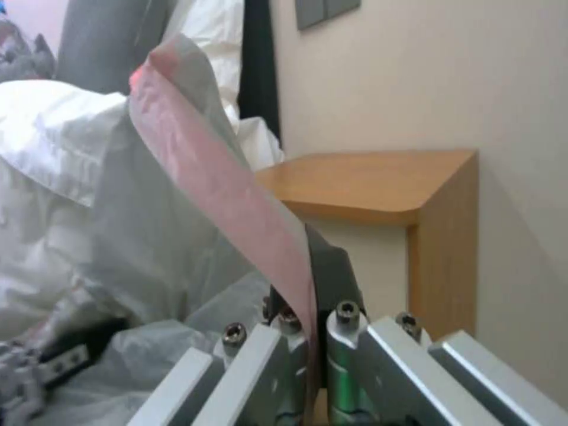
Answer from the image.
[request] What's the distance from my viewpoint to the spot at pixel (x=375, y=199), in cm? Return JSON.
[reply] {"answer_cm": 35.8}
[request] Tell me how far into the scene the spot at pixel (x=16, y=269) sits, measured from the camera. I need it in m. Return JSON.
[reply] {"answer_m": 0.397}
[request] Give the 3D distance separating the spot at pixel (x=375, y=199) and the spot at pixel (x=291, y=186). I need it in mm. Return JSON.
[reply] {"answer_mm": 161}
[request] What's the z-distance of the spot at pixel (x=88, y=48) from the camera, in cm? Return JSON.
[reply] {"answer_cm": 60.9}
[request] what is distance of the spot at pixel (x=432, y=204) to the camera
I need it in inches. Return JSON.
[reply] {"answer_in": 13.3}
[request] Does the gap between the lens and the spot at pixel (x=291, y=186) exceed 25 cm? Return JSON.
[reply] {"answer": true}
